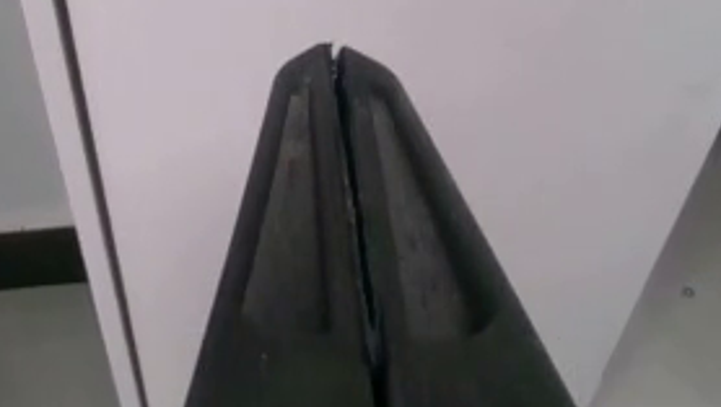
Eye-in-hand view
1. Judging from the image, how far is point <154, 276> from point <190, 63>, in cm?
Roughly 11.7 centimeters
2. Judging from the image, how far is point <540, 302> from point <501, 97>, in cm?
Roughly 15.1 centimeters
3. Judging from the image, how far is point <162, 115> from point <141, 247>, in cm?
Roughly 7.4 centimeters
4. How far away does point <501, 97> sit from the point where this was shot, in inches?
Roughly 13.0 inches
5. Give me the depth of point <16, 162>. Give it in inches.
Roughly 27.2 inches
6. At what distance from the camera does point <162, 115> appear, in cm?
Roughly 29.6 centimeters
